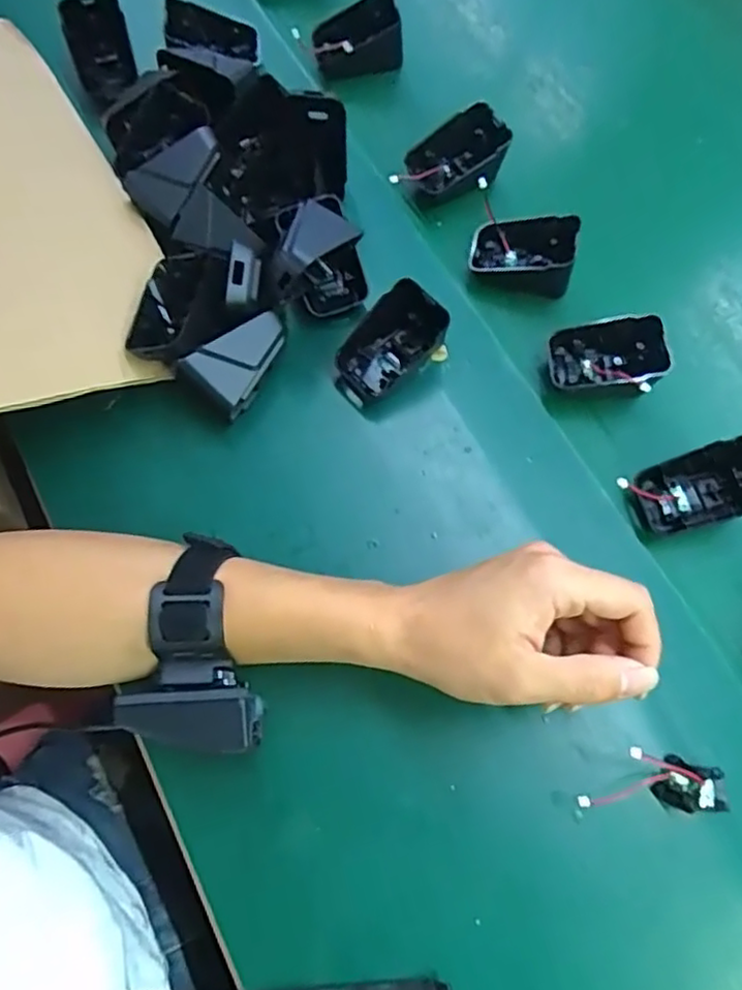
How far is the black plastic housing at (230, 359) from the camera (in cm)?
39.5
